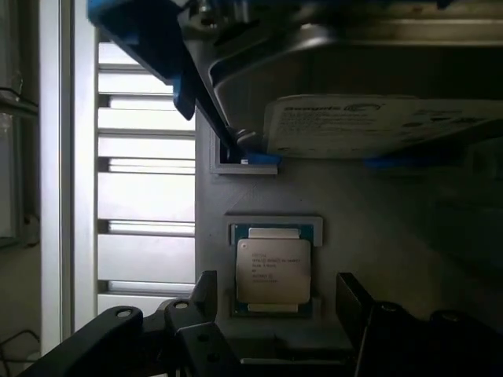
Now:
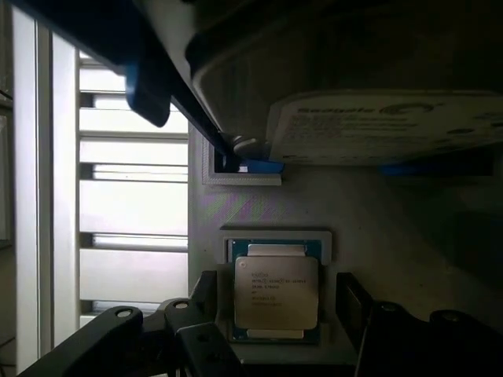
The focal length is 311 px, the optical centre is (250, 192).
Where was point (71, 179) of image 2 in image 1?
[90, 172]
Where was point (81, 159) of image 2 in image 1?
[99, 154]
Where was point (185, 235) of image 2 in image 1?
[193, 221]
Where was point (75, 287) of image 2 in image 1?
[94, 268]
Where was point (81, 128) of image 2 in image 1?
[99, 126]
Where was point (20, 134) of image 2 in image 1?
[44, 132]
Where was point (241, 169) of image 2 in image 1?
[242, 161]
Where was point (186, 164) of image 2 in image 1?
[193, 157]
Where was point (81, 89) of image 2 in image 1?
[99, 91]
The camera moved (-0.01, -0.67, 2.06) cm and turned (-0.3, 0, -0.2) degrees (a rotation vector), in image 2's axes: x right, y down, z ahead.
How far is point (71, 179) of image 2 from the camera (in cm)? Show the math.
In image 1: (90, 172)
Lens distortion: small
With the camera's turn undone = (90, 172) rotated by (0.3, 0, 0.2) degrees = (90, 170)
Disparity in x = 90 - 71 = 19 px
Pixels from centre = 90 - 250 = -160 px
Depth = (focal length · move right - pixels from centre · move ahead) / disparity = (311 · (-0.01) - (-160) · 2.06) / 19 = (-3.11 - (-329.6)) / 19 = 326.49 / 19 = 17.2 cm
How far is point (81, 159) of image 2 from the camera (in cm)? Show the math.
In image 1: (99, 154)
Lens distortion: small
With the camera's turn undone = (99, 154) rotated by (0.3, 0, 0.2) degrees = (99, 152)
Disparity in x = 99 - 81 = 18 px
Pixels from centre = 99 - 250 = -151 px
Depth = (focal length · move right - pixels from centre · move ahead) / disparity = (311 · (-0.01) - (-151) · 2.06) / 18 = (-3.11 - (-311.06)) / 18 = 307.95 / 18 = 17.1 cm
